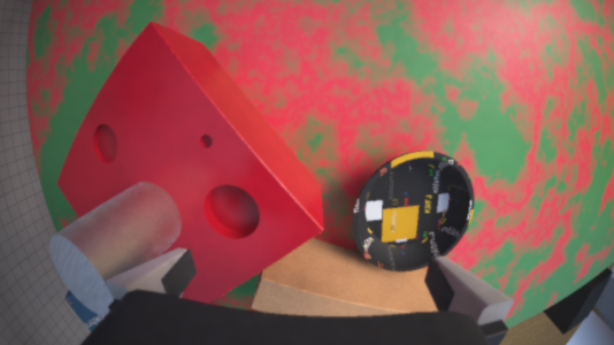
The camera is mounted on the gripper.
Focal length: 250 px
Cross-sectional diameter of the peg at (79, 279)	0.042 m
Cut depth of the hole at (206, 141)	0.004 m
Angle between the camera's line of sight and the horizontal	73°
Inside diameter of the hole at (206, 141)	0.007 m
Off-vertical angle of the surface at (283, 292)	89°
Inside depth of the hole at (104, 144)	0.004 m
